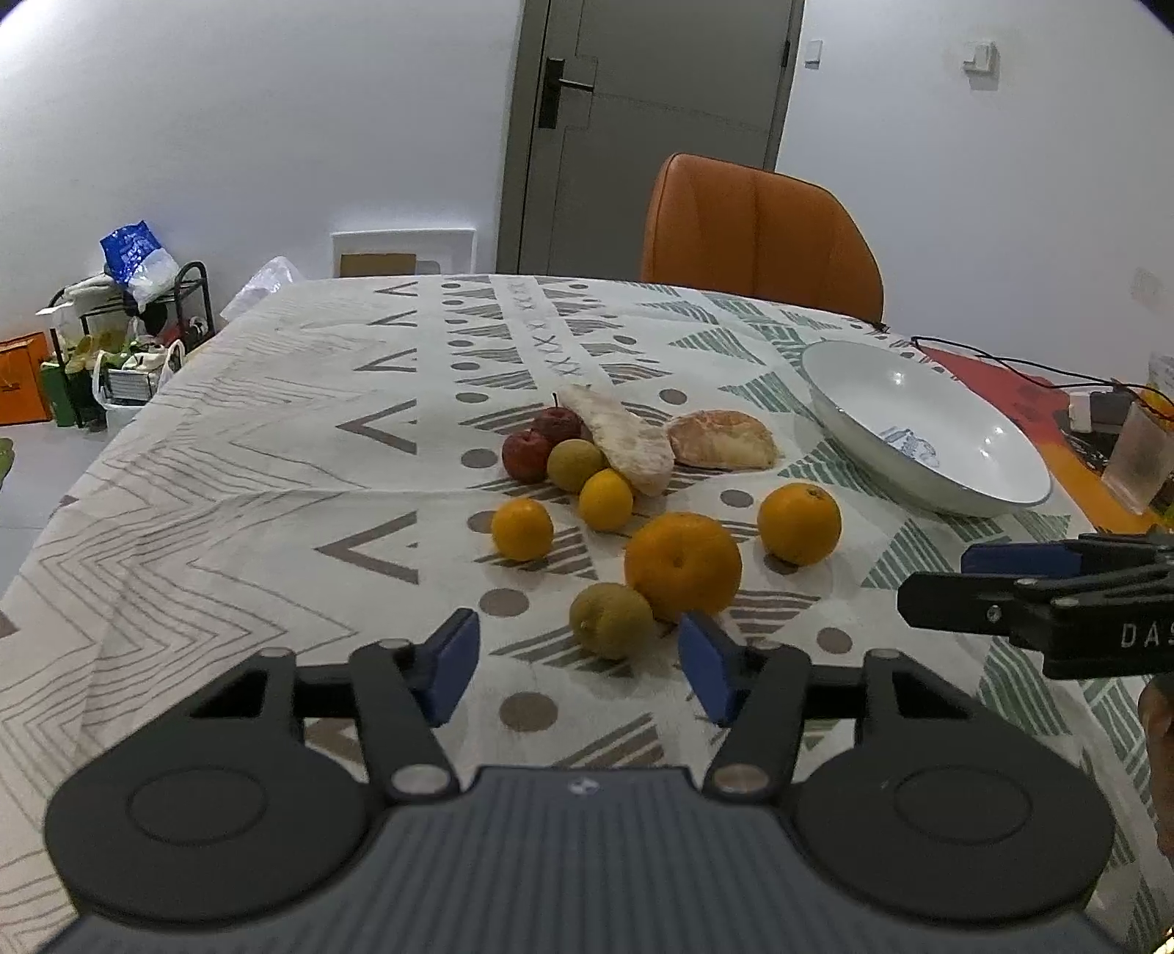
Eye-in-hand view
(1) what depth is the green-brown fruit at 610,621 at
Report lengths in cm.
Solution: Looking through the camera, the green-brown fruit at 610,621 is about 17.8 centimeters away.
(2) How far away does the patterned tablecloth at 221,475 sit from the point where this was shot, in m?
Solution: The patterned tablecloth at 221,475 lies at roughly 0.230 meters from the camera.
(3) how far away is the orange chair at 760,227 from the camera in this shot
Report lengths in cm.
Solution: Along the camera's viewing axis, the orange chair at 760,227 is 80.7 centimeters out.
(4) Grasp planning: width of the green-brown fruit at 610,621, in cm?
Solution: Side to side, the width of the green-brown fruit at 610,621 is about 3.0 centimeters.
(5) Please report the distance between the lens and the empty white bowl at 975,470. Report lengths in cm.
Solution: Seen from the camera, the empty white bowl at 975,470 lies at a depth of 32.9 centimeters.
